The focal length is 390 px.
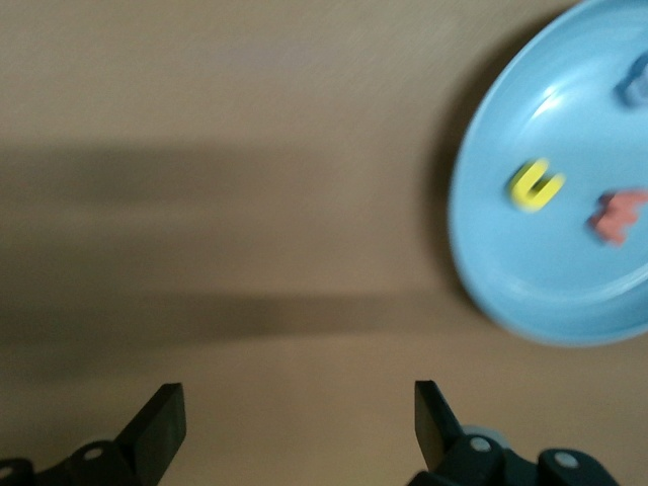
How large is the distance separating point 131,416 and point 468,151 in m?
0.27

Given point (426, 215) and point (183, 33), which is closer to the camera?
point (183, 33)

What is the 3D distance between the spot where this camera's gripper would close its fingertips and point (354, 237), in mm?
99

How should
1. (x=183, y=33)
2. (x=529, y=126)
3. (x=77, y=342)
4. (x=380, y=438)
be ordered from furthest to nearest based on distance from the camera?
(x=380, y=438), (x=77, y=342), (x=529, y=126), (x=183, y=33)

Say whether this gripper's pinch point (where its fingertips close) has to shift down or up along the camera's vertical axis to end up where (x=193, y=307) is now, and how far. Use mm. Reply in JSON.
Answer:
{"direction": "up", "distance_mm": 21}

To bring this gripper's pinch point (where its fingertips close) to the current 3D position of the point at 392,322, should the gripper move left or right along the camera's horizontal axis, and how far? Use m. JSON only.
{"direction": "right", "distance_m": 0.054}

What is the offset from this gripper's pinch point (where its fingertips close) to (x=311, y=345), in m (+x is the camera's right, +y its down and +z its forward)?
(0.001, 0.007, 0.094)

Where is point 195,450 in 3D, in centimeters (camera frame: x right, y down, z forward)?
(-9.3, 14.7, 27.8)

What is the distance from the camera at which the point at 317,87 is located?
0.672ft

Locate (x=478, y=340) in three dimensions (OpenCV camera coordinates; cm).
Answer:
(10.5, 6.6, 26.9)

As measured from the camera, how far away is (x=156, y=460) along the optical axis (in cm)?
12.4

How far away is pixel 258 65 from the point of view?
199 millimetres

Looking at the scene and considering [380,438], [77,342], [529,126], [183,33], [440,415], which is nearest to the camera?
[440,415]

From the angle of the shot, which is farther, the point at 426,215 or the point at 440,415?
the point at 426,215

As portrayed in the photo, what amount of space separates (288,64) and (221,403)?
218mm

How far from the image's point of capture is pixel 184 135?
0.21 m

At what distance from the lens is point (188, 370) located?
0.837ft

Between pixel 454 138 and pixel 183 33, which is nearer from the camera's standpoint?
pixel 183 33

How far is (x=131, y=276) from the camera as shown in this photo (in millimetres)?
230

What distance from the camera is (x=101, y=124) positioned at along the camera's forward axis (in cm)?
20.1

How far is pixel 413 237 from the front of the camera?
23.7 centimetres

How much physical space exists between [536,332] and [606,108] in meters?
0.14

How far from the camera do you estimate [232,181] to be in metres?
0.22

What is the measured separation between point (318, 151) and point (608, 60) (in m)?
0.16

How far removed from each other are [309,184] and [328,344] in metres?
0.11

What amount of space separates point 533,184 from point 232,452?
0.27m

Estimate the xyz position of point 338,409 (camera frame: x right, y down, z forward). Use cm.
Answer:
(0.9, 11.7, 27.8)
